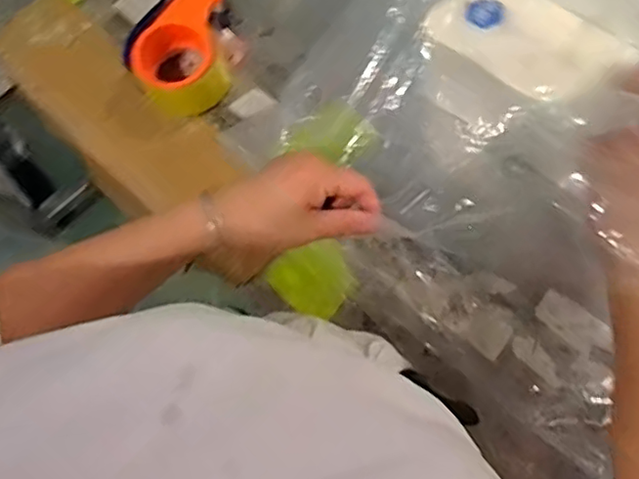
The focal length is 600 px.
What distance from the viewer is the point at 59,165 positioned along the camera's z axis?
168.5cm

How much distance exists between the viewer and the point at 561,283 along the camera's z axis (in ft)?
1.863

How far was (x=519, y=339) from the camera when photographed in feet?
1.833

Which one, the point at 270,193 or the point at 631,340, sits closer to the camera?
the point at 631,340

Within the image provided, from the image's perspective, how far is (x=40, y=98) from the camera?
70.8cm

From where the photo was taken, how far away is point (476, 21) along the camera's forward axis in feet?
1.625

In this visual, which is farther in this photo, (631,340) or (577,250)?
(577,250)

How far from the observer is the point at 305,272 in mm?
615

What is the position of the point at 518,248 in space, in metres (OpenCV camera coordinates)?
(0.194, 0.008, 0.575)

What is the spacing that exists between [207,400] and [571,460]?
0.380 metres

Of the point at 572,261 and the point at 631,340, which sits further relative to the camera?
the point at 572,261

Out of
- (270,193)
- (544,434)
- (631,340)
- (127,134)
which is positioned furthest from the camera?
(127,134)

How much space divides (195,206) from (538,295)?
0.334m

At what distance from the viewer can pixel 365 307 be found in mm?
594

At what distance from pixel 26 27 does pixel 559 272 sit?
661 millimetres

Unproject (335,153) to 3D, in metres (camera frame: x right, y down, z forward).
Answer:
(0.014, -0.071, 0.487)

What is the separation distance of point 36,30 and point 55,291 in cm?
45.2

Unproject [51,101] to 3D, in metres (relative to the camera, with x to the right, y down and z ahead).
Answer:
(-0.304, -0.162, 0.713)

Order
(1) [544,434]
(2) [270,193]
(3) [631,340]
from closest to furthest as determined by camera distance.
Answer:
(3) [631,340] < (2) [270,193] < (1) [544,434]

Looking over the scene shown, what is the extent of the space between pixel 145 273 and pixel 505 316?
329 millimetres

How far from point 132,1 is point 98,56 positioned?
0.272 feet

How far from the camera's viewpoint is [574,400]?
539 millimetres

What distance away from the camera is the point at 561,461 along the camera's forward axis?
52.7 cm
